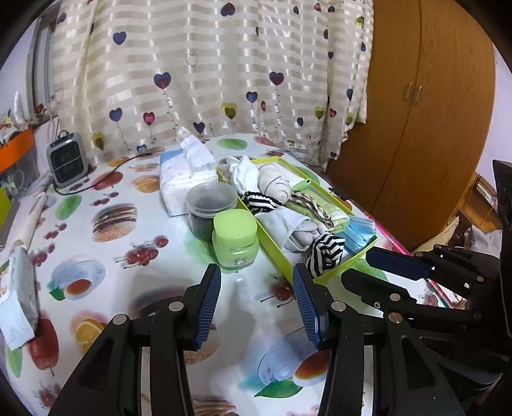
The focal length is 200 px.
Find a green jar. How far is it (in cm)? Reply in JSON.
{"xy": [235, 240], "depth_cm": 20.6}
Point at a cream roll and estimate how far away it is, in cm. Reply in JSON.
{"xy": [275, 185], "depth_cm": 29.9}
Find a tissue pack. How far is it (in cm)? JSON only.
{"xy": [189, 172], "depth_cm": 27.9}
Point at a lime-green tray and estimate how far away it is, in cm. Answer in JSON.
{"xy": [336, 272], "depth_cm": 22.9}
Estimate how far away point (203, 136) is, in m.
0.688
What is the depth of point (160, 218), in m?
0.298
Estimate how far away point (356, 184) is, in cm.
102.6
